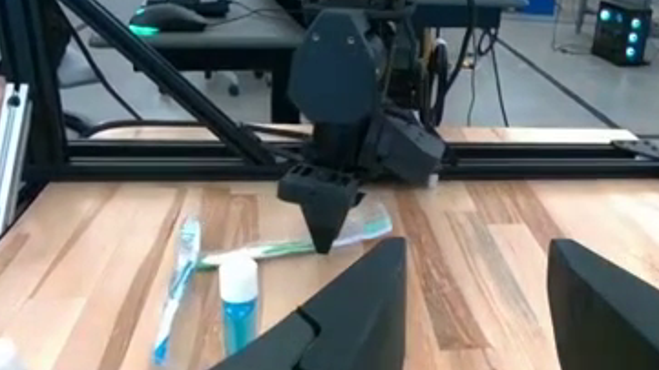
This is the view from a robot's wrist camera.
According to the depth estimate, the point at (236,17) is 118 centimeters from the camera.
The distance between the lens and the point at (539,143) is 79 centimeters.
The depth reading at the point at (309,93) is 41 centimeters.
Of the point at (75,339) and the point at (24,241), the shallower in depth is the point at (75,339).
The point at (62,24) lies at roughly 66 centimeters from the camera.
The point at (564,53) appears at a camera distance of 484 centimeters.
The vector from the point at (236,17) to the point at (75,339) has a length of 84 centimeters.
